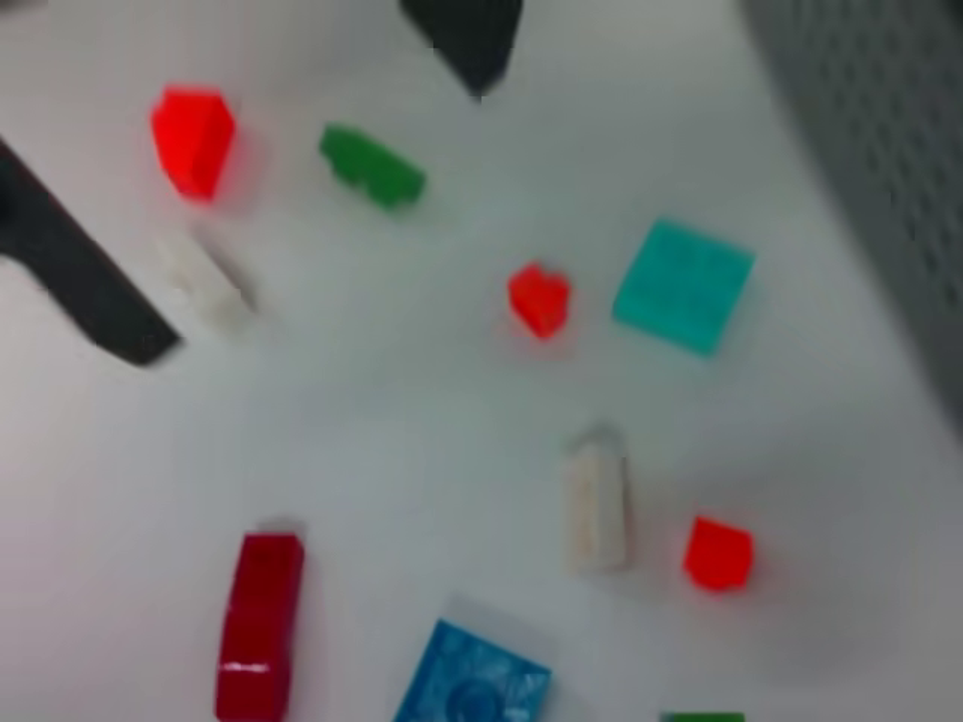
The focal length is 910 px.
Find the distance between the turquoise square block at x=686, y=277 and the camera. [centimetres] 26.7 centimetres
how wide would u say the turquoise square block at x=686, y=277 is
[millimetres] 31 millimetres
